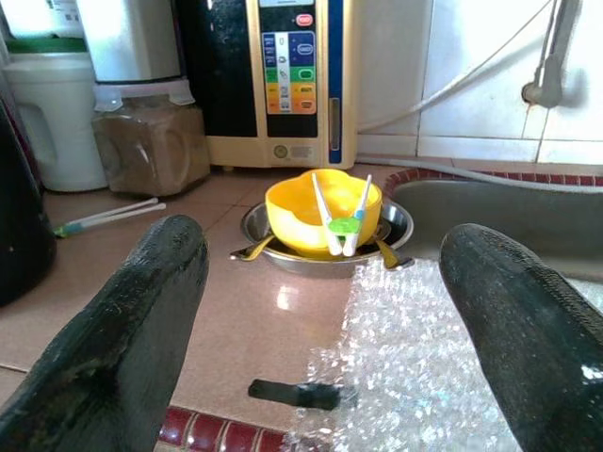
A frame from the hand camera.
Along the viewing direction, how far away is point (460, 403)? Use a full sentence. Point (460, 403) appears at a camera distance of 19.1 cm.
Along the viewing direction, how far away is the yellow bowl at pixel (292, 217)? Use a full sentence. The yellow bowl at pixel (292, 217) appears at a camera distance of 31.5 cm.
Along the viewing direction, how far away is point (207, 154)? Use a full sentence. Point (207, 154) appears at a camera distance of 55.6 cm.
